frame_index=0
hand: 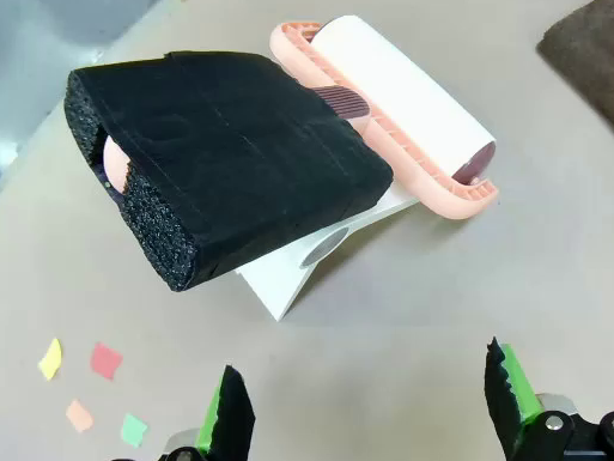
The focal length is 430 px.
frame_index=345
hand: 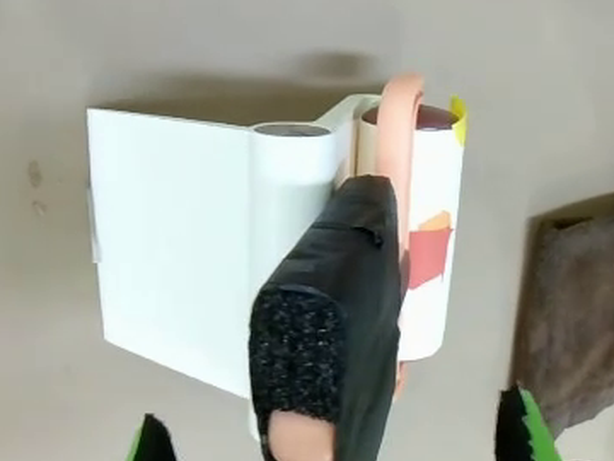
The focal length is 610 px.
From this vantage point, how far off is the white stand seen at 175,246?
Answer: The depth of the white stand seen at 175,246 is 0.221 m.
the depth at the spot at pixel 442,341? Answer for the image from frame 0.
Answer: The estimated depth of the spot at pixel 442,341 from the camera is 0.221 m.
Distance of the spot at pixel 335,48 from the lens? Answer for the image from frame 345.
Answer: The spot at pixel 335,48 sits 0.261 m from the camera.
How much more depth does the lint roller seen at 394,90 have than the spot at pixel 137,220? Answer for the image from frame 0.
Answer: Along the optical axis, the lint roller seen at 394,90 lies beyond the spot at pixel 137,220 by 0.079 m.
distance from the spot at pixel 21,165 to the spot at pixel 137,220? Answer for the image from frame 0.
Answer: The distance from the spot at pixel 21,165 to the spot at pixel 137,220 is 0.302 m.
